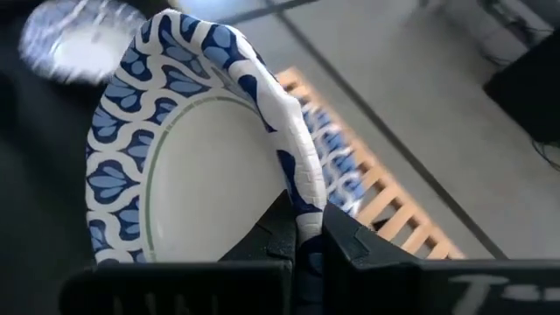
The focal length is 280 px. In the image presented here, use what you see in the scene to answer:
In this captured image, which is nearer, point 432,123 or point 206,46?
point 206,46

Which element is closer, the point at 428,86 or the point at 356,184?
the point at 356,184

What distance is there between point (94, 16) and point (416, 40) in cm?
239.4

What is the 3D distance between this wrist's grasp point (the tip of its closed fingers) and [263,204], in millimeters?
40

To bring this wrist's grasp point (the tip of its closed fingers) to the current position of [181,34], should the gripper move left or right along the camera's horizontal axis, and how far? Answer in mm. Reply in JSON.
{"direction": "left", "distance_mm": 49}

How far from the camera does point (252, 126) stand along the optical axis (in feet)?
0.476

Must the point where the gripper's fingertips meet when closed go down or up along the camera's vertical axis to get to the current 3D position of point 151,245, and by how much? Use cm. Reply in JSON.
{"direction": "down", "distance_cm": 4.2}

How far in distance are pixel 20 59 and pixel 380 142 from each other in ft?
5.307

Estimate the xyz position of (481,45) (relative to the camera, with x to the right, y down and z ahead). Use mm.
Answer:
(1771, -962, 2458)

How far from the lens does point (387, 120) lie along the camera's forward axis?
5.920 ft

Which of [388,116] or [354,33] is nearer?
[388,116]

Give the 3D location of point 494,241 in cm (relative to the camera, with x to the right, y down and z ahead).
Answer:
(121.1, 47.8, 157.9)

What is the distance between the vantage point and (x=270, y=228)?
0.073m

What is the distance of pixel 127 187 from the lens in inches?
7.47

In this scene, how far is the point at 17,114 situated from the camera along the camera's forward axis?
42.7cm

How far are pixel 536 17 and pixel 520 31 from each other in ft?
0.368

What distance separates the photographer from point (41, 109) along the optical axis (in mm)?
440

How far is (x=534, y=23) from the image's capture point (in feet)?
6.911

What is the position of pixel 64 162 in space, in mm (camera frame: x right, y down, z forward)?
(-314, 9, 412)

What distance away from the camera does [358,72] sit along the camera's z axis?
6.403 feet

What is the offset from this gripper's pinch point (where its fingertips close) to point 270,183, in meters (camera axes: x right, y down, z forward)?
(-0.015, -0.005, 0.032)

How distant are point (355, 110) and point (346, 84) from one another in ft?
0.690

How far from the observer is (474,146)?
6.198 feet

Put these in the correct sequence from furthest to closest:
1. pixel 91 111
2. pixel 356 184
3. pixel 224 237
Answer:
1. pixel 91 111
2. pixel 356 184
3. pixel 224 237

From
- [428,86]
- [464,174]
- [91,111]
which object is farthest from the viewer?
[428,86]

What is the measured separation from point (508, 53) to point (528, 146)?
832 millimetres

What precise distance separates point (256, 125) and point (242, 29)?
194.3cm
